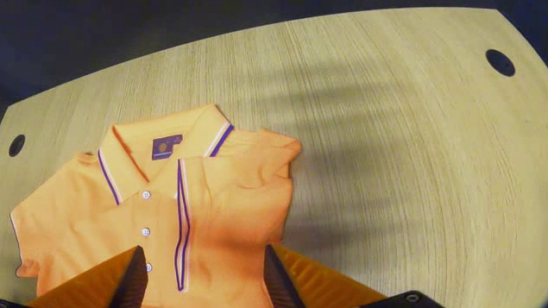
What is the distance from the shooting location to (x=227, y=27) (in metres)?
0.355

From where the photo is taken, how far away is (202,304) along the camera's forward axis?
0.678ft

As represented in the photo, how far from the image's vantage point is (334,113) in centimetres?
28.4

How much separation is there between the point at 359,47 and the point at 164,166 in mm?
285

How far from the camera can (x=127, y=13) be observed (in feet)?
0.945

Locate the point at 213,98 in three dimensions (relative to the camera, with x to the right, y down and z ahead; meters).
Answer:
(-0.070, -0.075, 0.318)

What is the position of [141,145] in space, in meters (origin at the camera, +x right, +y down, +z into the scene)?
(-0.154, -0.011, 0.300)

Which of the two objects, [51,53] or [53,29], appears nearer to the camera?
[53,29]

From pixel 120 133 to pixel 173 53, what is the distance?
0.162m

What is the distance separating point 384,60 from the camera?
0.303m

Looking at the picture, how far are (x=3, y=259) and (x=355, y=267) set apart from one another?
0.475 m

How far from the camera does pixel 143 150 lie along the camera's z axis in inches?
11.69

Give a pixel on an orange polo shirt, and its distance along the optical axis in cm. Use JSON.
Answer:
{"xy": [108, 225], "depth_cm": 25.1}

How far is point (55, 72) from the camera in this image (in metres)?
0.360

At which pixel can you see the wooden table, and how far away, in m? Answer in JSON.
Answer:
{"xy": [418, 166], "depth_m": 0.244}

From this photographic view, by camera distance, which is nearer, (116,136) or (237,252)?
(237,252)

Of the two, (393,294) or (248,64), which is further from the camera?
(248,64)

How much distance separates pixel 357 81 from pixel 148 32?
29.5 centimetres

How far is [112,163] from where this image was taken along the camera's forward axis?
283 mm
